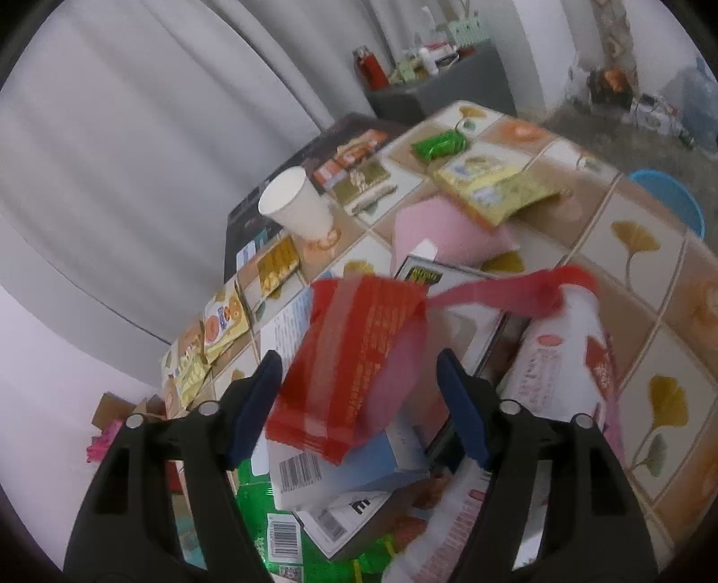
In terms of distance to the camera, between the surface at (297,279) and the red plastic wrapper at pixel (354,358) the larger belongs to the surface at (297,279).
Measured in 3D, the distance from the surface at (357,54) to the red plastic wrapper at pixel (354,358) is 112.8 centimetres.
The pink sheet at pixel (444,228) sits 22.1 centimetres from the camera.
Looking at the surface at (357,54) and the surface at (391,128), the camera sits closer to the surface at (391,128).
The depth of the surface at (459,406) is 8.3 centimetres.
